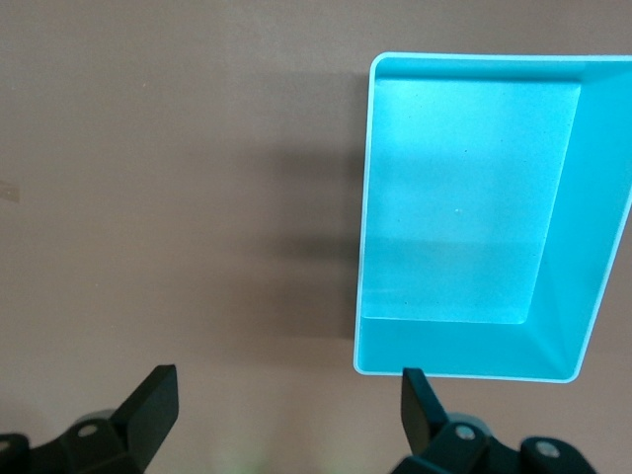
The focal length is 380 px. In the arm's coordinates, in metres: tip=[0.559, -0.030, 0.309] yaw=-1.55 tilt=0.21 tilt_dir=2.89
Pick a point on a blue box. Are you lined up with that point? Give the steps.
Blue box: pixel (499, 165)
Going straight down, the gripper lands at: (321, 207)
Error right in the picture ≈ 0.203 m
Error up in the picture ≈ 0.051 m
Picture right, in the arm's axes = (cos(yaw), sin(yaw)) = (cos(-1.55), sin(-1.55)) = (0.021, -1.000)
Picture up, in the arm's axes = (-sin(yaw), cos(yaw)) = (1.000, 0.021)
Move = error right × picture right + error up × picture up = 0.203 × (0.021, -1.000) + 0.051 × (1.000, 0.021) = (0.055, -0.202) m
Goal = tip + move = (0.559, -0.030) + (0.055, -0.202) = (0.614, -0.232) m
Length of the move = √(0.055² + (-0.202)²) = 0.209 m
Lined up (within 0.02 m)? 0.209 ≥ 0.02, so no
